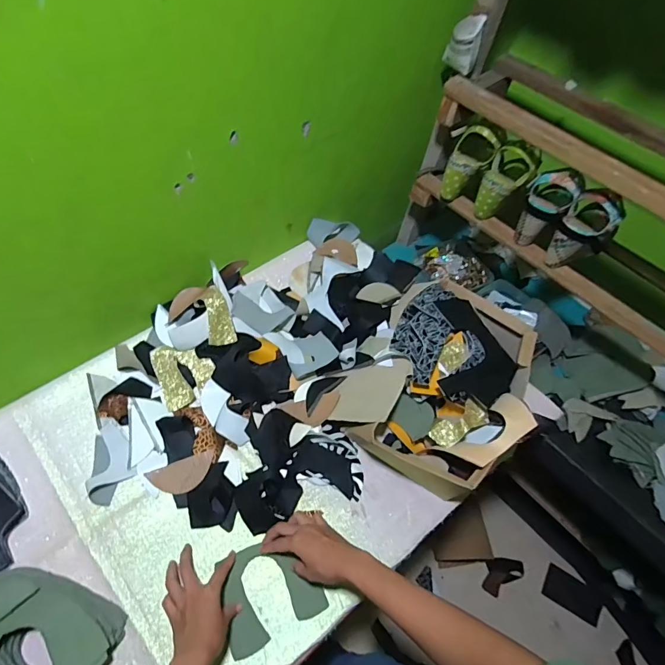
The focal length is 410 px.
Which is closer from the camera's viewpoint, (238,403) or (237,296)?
(238,403)

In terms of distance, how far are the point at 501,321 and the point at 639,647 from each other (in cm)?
127.8

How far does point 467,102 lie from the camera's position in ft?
2.743

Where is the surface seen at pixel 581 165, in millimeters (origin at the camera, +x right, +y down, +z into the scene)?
(414, -277, 758)

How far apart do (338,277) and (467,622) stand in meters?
0.619

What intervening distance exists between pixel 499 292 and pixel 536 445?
38.5cm

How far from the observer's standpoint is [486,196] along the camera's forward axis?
88.3cm

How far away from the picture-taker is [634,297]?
3.213ft

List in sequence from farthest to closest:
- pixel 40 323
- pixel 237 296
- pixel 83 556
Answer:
pixel 237 296 > pixel 40 323 > pixel 83 556

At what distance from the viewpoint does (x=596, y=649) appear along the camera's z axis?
1246 millimetres

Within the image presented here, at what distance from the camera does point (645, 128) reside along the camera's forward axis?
0.832 meters

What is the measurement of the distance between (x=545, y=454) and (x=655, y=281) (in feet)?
1.370

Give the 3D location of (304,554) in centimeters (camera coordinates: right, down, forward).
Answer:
(-3.9, 29.6, 52.6)

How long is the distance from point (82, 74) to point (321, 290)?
0.520 m

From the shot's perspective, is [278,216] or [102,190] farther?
[278,216]

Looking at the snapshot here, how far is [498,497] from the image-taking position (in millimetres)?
1445

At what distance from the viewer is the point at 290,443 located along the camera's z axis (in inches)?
26.24

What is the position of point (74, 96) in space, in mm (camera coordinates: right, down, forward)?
(-307, -278, 486)

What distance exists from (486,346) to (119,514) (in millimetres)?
661

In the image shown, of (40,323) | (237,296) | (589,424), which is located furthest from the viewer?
(589,424)

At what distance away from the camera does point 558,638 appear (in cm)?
125.6

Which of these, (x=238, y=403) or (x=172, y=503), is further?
(x=238, y=403)

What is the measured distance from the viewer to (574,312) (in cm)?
113.4
